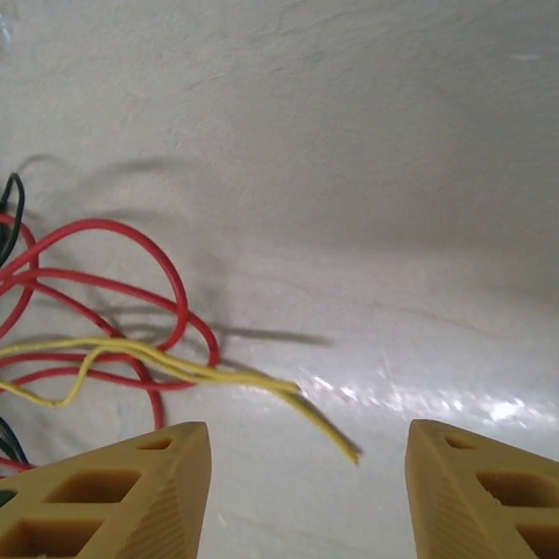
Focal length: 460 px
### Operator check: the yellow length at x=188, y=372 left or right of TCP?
It's left for the yellow length at x=188, y=372.

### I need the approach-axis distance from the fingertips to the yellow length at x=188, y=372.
Approx. 65 mm.

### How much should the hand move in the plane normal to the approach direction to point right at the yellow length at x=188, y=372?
Move 45 mm left and 34 mm down.

